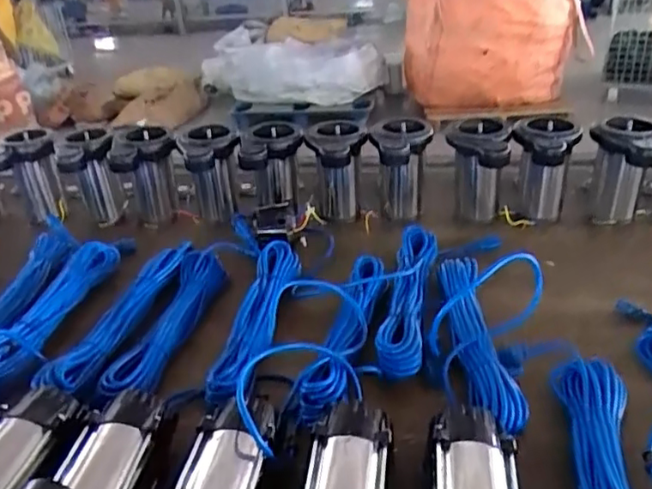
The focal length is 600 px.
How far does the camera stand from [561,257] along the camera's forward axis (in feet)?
3.602

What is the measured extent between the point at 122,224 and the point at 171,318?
1.771ft

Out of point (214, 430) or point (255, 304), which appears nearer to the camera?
point (214, 430)

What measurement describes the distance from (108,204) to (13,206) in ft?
0.778

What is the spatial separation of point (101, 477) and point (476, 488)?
402mm

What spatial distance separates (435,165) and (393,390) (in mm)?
811

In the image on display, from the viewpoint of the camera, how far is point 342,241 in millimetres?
1281

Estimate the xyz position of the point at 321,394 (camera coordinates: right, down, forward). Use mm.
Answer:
(-6, 189, 761)

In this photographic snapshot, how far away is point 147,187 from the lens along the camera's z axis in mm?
1352

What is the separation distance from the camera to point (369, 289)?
3.164 feet

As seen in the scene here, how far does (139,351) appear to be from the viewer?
0.877 meters

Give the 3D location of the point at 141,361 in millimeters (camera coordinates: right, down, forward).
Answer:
(-266, 169, 869)

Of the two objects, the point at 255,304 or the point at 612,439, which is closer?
the point at 612,439

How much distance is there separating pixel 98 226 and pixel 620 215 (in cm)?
113.2

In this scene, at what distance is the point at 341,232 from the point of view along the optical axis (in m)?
1.289

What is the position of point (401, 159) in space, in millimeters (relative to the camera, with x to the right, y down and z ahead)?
(141, -160, 1131)

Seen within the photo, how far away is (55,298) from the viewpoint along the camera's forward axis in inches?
41.23

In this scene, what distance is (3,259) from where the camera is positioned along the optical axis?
144.3 cm

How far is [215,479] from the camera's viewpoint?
25.31 inches

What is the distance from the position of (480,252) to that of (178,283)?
1.895ft

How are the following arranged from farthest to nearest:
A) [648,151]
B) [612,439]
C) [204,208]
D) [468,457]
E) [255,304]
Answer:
[204,208] → [648,151] → [255,304] → [612,439] → [468,457]

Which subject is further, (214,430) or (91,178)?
(91,178)

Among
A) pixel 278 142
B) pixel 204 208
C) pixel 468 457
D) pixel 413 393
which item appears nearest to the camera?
pixel 468 457
